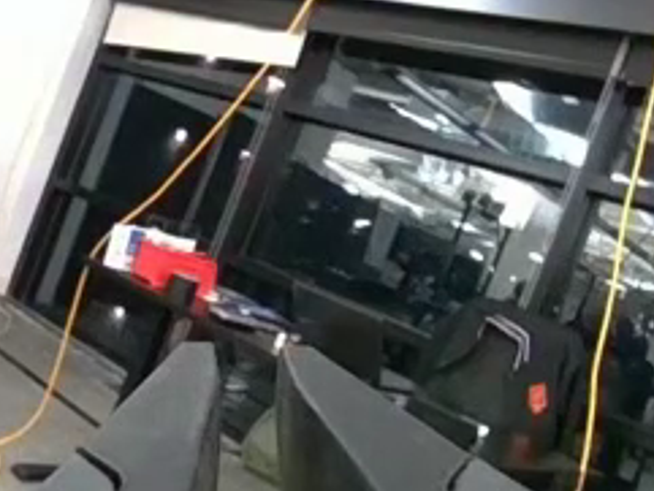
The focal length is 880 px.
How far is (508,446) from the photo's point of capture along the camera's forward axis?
7.787 ft

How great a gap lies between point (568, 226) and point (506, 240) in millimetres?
284

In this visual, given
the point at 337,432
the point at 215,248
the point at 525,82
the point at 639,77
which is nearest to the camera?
the point at 337,432

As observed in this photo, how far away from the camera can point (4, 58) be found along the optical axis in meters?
5.159

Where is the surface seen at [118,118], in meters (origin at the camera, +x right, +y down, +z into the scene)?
(-1.304, -0.795, 5.329)

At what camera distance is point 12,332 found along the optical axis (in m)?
4.632

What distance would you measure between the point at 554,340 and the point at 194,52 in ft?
9.112

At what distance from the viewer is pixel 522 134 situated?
13.302 ft

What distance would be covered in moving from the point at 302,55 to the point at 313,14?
0.241m

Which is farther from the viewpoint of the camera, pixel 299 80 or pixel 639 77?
pixel 299 80

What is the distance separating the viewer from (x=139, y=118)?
522.9 cm

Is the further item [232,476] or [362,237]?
[362,237]

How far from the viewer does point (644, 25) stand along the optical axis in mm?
3633

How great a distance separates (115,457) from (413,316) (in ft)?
13.422

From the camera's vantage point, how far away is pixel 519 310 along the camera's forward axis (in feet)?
11.433

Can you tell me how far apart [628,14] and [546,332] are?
130.4cm

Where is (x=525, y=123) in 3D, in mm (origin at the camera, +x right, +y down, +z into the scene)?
(838, -537, 4060)

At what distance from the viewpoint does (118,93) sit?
5.364 metres

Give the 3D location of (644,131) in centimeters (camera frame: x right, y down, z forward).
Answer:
(123.4, -45.8, 378.2)

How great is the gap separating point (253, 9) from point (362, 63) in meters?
0.811

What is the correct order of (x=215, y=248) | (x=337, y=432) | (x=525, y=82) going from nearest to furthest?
(x=337, y=432), (x=525, y=82), (x=215, y=248)

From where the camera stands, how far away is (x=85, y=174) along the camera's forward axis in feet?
17.704

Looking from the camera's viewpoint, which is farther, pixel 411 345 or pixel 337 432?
pixel 411 345
